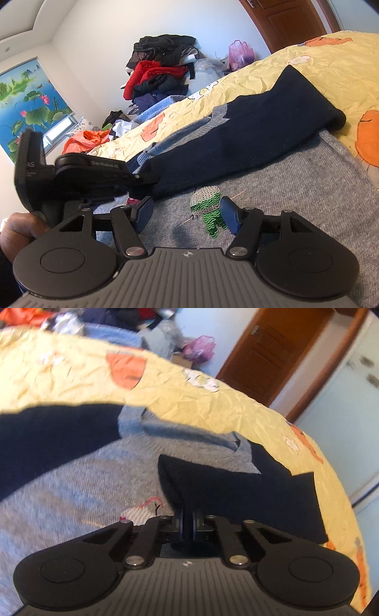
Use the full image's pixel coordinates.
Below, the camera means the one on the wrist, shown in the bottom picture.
I'd like the distance from the camera to the yellow bedspread at pixel (189, 403). Use metres.
0.302m
Which has the lower depth value, the brown door at pixel (267, 355) or the small grey sweater at pixel (71, 493)?
The small grey sweater
In this picture, how far from the camera is the point at (138, 437)? Use metres.
0.199m
depth from camera for the point at (253, 595)
Use metres.
0.040m
How far does the point at (61, 343) lie from the point of view of this shot? Use metres.
0.258m
